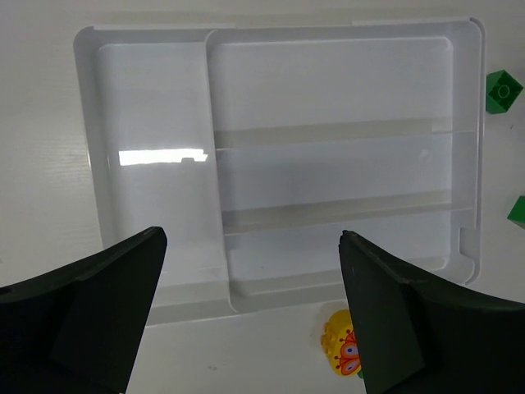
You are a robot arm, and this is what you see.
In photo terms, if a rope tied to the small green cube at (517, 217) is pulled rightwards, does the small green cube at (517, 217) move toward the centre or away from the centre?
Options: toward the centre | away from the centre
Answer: away from the centre
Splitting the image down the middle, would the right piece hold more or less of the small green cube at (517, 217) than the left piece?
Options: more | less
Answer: more
